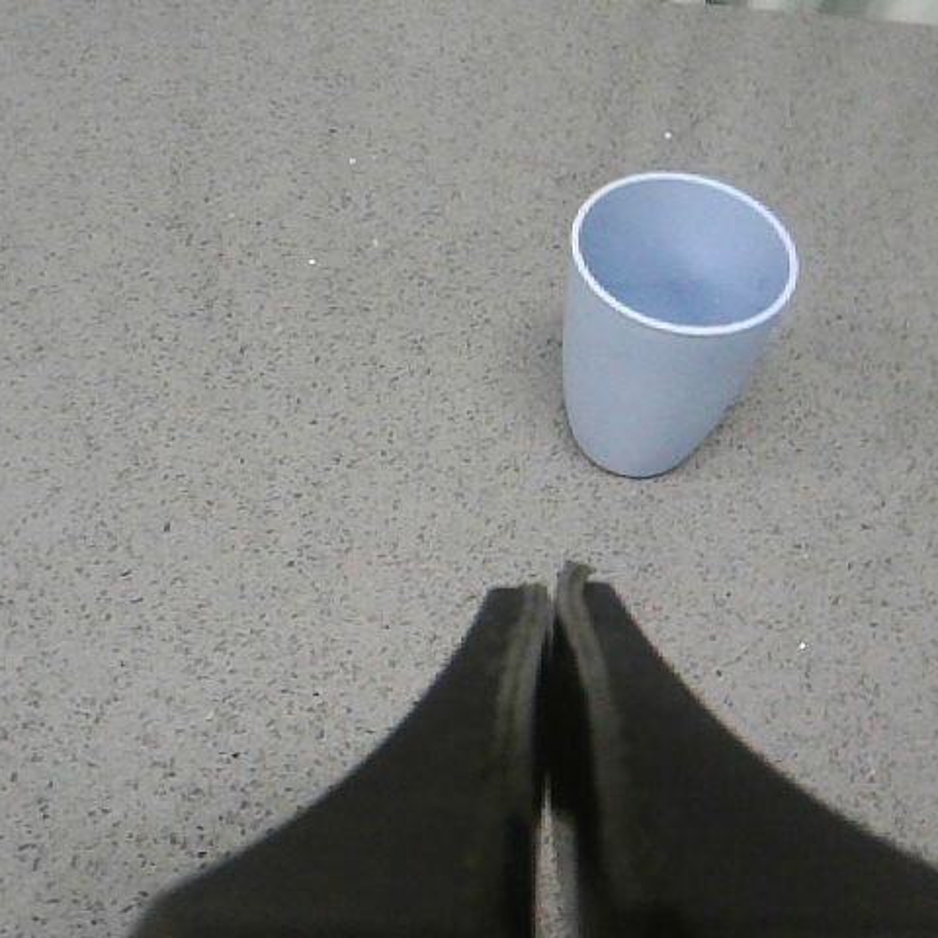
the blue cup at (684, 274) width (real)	71 millimetres
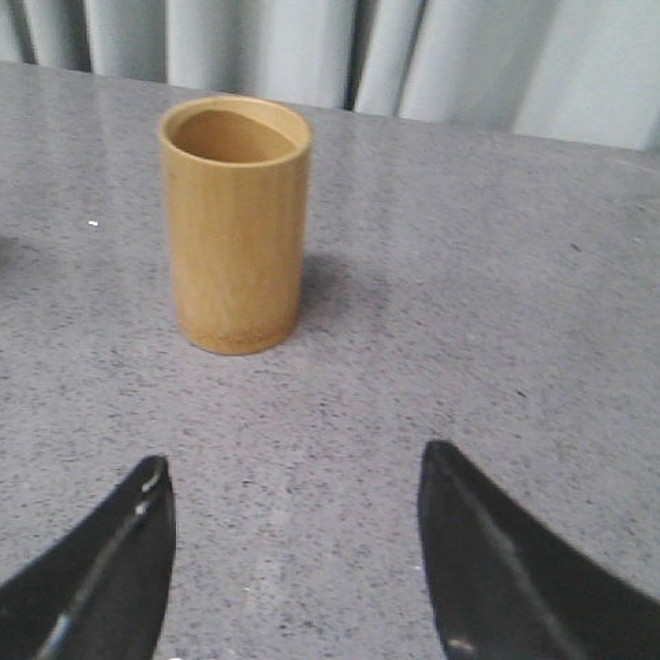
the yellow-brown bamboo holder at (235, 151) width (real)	73 millimetres
